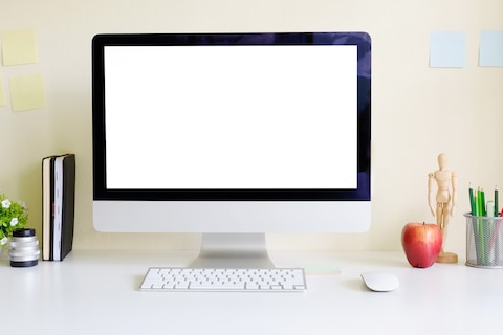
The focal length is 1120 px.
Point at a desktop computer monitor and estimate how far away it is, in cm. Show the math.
Location: (233, 137)
Endpoints: (94, 137), (369, 137)
Apparent span = 369 − 94 = 275 px
Real span ≈ 51.3 cm
Distance from the camera = focal length × real span ÷ apparent span = 1120 × 51.3 ÷ 275 = 208.9 cm
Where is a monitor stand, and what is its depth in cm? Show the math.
Location: (233, 251)
Endpoints: (200, 251), (266, 251)
Apparent span = 266 − 200 = 66 px
Real span ≈ 12.8 cm
Distance from the camera = focal length × real span ÷ apparent span = 1120 × 12.8 ÷ 66 = 217.2 cm
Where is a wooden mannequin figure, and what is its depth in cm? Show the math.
Location: (442, 202)
Endpoints: (440, 153), (445, 263)
Apparent span = √((445 − 440)² + (263 − 153)²) = 110 px
Real span ≈ 21.9 cm
Distance from the camera = focal length × real span ÷ apparent span = 1120 × 21.9 ÷ 110 = 223.0 cm
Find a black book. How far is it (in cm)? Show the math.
Location: (58, 205)
Endpoints: (56, 260), (60, 155)
Apparent span = √((60 − 56)² + (260 − 155)²) = 105 px
Real span ≈ 20.5 cm
Distance from the camera = focal length × real span ÷ apparent span = 1120 × 20.5 ÷ 105 = 218.7 cm
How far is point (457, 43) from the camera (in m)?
2.294
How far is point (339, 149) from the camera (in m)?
2.090
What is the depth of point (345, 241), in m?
2.311
